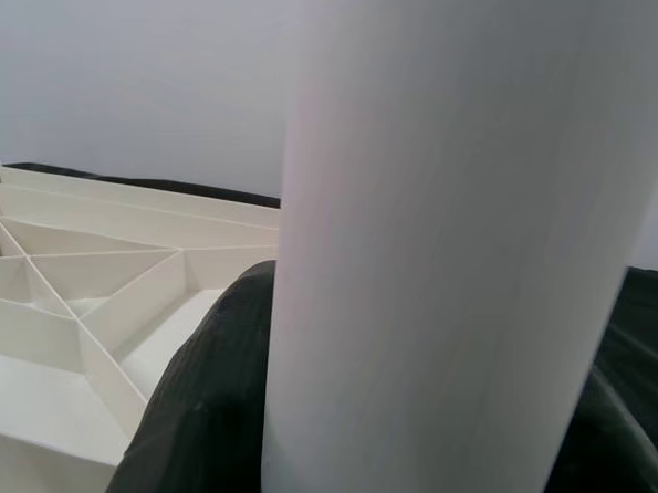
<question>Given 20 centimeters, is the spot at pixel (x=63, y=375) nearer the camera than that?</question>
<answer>Nope.</answer>
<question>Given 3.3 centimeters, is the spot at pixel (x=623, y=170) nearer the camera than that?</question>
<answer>Nope.</answer>
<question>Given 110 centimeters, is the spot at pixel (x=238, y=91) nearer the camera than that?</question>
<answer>Yep.</answer>
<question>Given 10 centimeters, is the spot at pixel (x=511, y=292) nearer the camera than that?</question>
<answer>Yep.</answer>
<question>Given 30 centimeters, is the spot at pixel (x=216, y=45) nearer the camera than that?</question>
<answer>Nope.</answer>
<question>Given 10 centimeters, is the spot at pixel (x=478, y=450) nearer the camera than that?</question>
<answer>Yep.</answer>
